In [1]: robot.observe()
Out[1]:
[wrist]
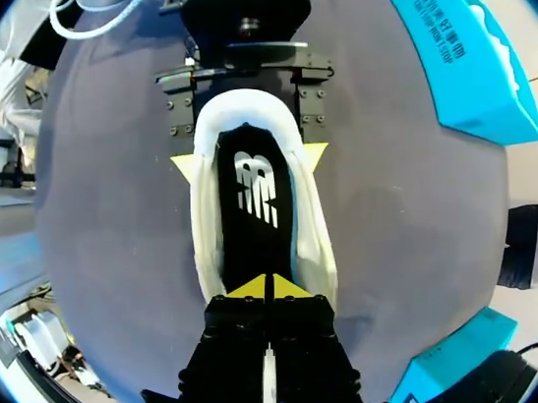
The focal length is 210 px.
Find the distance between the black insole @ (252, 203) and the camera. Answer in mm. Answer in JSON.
{"result_mm": 161}
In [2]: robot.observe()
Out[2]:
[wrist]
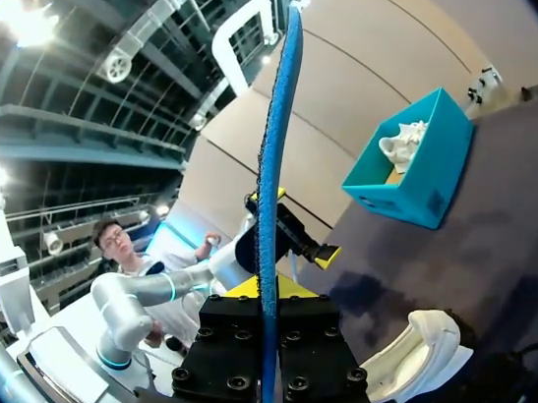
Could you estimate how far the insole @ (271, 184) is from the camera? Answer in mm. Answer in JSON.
{"result_mm": 81}
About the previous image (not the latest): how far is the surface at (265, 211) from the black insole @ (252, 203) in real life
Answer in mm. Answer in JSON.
{"result_mm": 12}
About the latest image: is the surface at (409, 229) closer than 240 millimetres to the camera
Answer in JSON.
{"result": false}
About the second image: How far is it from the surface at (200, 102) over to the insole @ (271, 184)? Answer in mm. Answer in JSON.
{"result_mm": 6740}
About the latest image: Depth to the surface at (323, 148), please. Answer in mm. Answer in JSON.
{"result_mm": 1803}
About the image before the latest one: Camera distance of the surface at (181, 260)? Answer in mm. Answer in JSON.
{"result_mm": 196}
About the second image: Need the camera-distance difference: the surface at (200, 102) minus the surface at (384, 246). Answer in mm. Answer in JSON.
{"result_mm": 5212}
